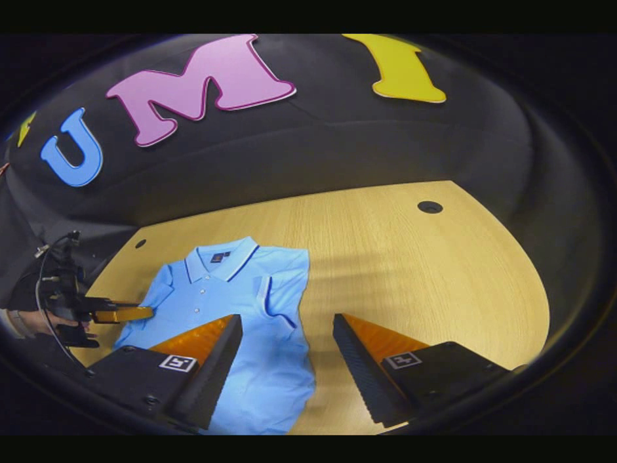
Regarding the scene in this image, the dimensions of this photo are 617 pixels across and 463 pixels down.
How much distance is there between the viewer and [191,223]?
602 millimetres

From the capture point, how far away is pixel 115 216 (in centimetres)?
53.5

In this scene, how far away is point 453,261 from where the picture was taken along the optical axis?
30.6 centimetres

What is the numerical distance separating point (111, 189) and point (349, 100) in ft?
2.424

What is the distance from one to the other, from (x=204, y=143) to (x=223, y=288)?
1.222 ft

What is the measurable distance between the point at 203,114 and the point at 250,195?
0.289 meters

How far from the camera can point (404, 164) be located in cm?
48.8

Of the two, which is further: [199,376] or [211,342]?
[211,342]

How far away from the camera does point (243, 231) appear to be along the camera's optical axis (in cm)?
50.2

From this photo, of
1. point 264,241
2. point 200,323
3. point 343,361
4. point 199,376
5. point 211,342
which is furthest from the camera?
point 264,241

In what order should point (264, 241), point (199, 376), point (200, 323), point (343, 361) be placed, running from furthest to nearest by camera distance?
1. point (264, 241)
2. point (200, 323)
3. point (343, 361)
4. point (199, 376)

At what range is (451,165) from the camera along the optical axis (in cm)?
47.4

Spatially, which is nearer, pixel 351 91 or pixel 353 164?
pixel 351 91

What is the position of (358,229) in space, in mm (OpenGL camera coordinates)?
(104, 4, -427)

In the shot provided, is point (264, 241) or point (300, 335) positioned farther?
point (264, 241)

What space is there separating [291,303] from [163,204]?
0.555 meters

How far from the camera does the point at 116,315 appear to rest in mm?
214

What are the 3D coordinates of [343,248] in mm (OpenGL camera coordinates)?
(66, -37, -390)

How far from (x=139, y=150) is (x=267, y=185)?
373mm

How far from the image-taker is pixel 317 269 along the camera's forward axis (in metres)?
0.360

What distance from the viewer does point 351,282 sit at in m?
0.325

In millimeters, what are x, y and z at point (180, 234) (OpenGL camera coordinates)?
(-394, -9, -562)

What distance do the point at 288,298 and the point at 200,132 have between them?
1.436 ft
